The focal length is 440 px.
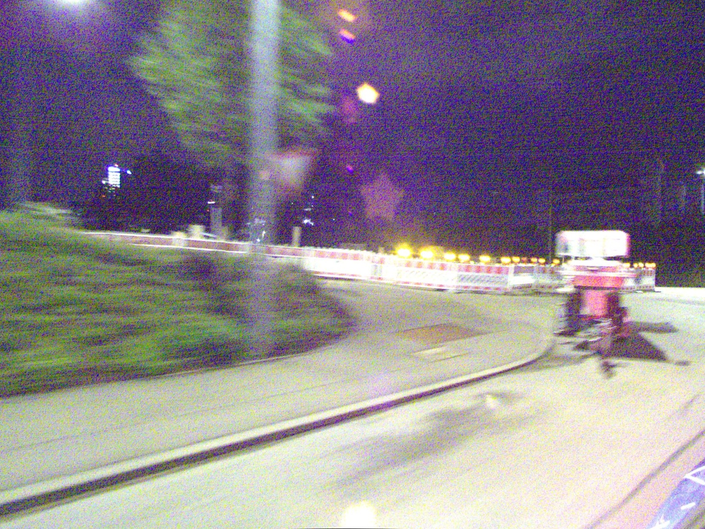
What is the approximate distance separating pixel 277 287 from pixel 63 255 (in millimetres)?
4021

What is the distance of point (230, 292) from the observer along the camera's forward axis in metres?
8.57

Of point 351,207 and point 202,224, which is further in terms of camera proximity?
point 351,207

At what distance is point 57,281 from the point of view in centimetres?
728

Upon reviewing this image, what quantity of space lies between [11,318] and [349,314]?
564cm

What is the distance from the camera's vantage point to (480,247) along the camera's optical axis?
3967 cm

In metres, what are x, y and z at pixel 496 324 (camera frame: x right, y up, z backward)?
(3.08, -1.23, -9.37)

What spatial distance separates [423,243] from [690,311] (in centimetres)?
3311

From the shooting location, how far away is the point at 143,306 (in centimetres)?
707

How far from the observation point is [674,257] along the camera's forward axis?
1640 inches

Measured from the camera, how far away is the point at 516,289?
1692cm

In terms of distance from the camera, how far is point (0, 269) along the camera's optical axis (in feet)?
23.1

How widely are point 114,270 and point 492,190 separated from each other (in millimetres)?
40975

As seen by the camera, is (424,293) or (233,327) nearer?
(233,327)

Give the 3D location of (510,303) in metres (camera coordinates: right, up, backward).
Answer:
(4.66, -1.12, -12.99)

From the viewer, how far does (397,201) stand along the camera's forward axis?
114 feet

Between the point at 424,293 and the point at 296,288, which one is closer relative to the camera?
the point at 296,288

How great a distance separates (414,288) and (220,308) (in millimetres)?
7454

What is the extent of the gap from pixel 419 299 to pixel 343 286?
7.08ft

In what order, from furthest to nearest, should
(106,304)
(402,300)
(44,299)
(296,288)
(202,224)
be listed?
(202,224), (402,300), (296,288), (106,304), (44,299)

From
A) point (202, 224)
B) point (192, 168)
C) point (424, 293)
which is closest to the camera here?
point (424, 293)

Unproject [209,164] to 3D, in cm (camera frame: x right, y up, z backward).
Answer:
(-343, 231, -1043)

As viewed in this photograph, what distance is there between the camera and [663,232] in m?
42.7
